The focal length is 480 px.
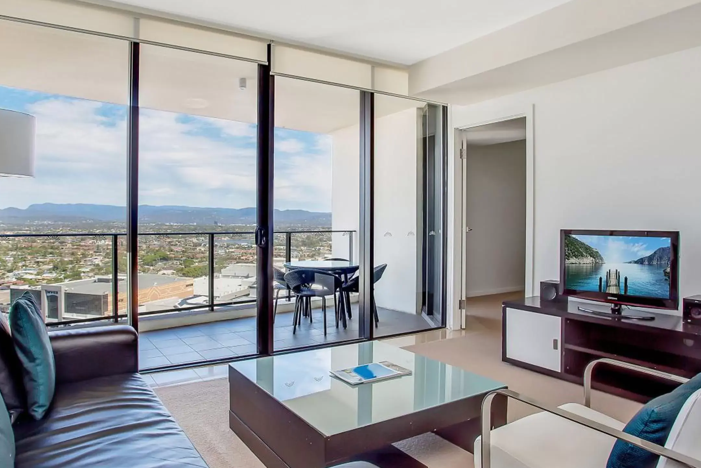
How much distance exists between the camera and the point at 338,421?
80.3 inches

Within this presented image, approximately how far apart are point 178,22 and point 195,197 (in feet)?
4.59

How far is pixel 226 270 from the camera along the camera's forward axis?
16.1ft

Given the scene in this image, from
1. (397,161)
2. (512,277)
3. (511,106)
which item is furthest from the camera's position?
(512,277)

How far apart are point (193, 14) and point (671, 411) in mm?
3620

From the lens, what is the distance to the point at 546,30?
11.6 ft

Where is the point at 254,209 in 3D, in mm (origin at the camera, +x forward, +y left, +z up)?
(4110, 827, 215)

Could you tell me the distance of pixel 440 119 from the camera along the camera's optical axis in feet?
17.4

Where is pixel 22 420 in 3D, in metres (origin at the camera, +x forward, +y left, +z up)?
(1.82, 1.26, -0.72)

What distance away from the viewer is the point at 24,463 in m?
1.49

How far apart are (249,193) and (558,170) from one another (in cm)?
272

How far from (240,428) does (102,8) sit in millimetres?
2956

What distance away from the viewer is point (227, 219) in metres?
4.26

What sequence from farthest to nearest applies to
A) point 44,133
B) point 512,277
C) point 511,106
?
point 512,277 → point 511,106 → point 44,133

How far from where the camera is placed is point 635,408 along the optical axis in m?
3.14

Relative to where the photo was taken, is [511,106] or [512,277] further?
[512,277]

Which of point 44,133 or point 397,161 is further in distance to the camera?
point 397,161

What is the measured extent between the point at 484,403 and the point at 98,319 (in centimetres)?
306

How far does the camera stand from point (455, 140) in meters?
5.25

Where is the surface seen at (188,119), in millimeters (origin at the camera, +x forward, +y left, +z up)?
(4004, 1375, 974)

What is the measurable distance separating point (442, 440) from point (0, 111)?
296cm

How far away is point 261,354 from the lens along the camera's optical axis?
13.6 feet

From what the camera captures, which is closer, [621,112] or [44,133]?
[44,133]
